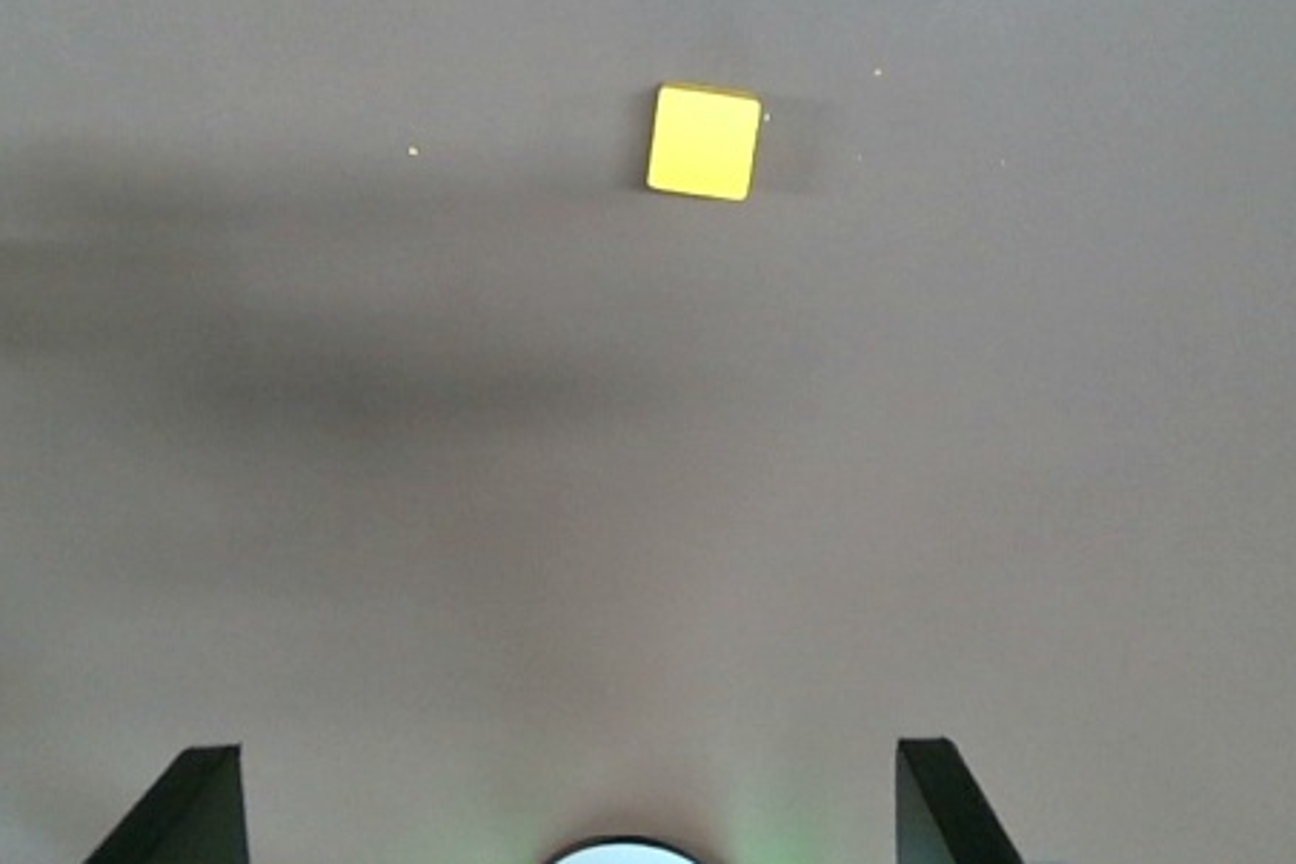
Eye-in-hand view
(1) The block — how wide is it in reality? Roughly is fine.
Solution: Edge to edge, the block spans 2 inches.
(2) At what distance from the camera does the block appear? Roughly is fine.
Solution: Looking through the camera, the block is about 21 inches away.
